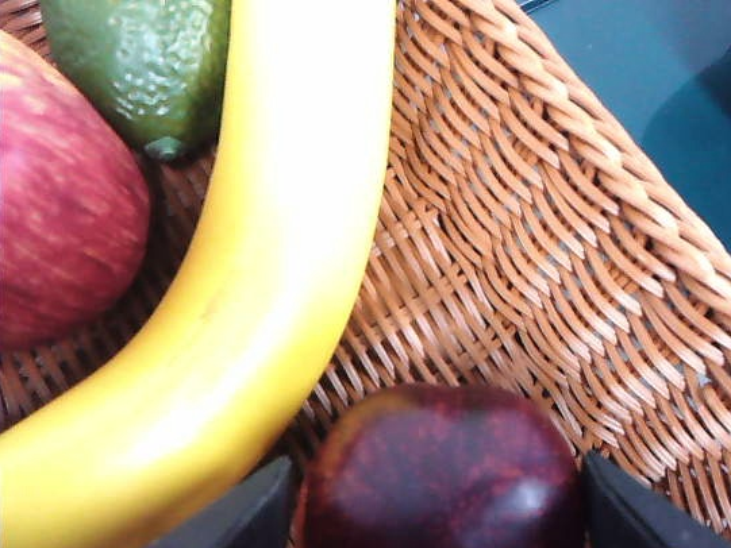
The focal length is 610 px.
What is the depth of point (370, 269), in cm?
19.2
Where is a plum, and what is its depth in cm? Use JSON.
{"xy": [442, 514], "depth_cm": 10.7}
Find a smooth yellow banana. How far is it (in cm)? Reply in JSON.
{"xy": [254, 309], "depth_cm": 13.3}
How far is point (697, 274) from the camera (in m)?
0.138
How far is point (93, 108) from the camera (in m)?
0.157
